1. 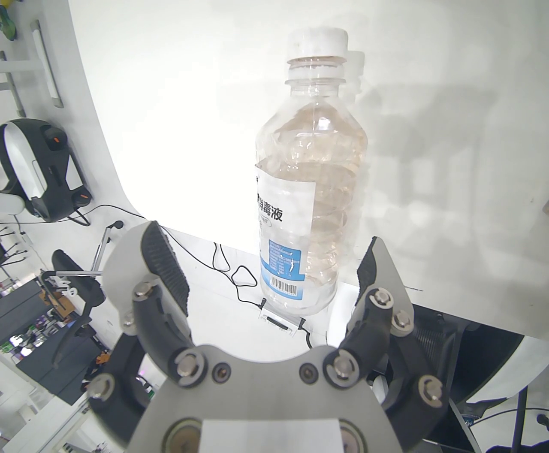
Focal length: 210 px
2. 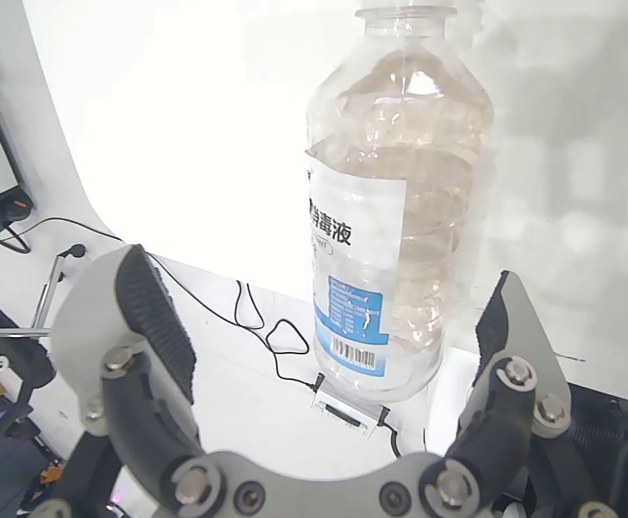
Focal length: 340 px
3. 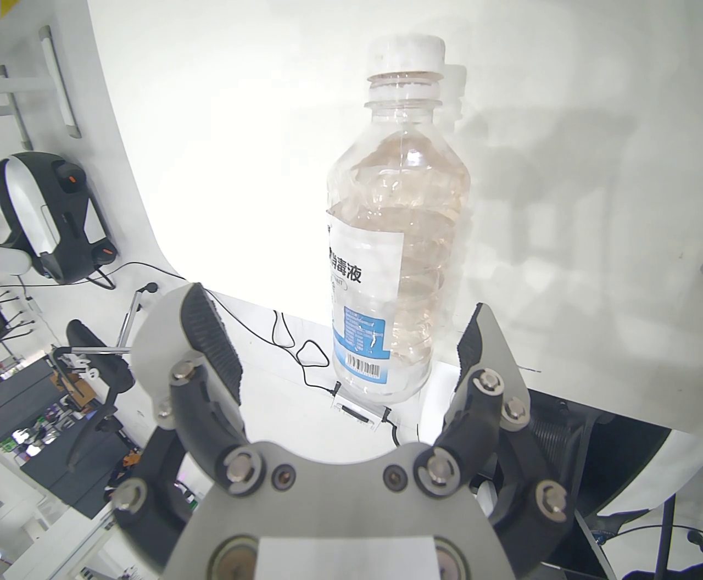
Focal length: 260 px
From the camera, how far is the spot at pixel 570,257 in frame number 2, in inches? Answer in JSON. {"estimate_in": 5.9}
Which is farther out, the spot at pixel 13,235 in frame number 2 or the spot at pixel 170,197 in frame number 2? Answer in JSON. {"estimate": "spot at pixel 13,235 in frame number 2"}
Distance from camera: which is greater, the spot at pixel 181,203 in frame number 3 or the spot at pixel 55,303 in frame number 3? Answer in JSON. {"estimate": "spot at pixel 55,303 in frame number 3"}
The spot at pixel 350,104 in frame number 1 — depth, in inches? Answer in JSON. {"estimate_in": 5.1}
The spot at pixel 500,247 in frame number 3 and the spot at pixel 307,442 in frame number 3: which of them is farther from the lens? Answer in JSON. {"estimate": "spot at pixel 307,442 in frame number 3"}
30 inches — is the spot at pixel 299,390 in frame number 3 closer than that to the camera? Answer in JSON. {"estimate": false}
